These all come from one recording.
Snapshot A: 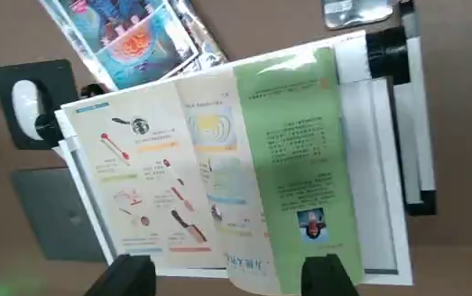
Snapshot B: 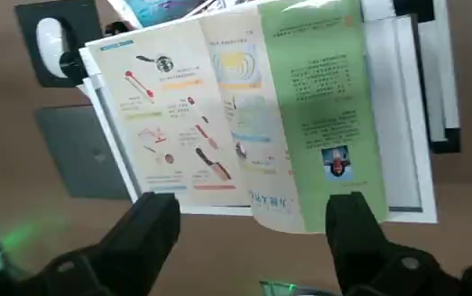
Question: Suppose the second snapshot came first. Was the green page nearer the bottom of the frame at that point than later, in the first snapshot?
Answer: no

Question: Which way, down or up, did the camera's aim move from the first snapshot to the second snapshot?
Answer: down

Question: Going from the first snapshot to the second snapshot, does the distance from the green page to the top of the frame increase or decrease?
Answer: decrease

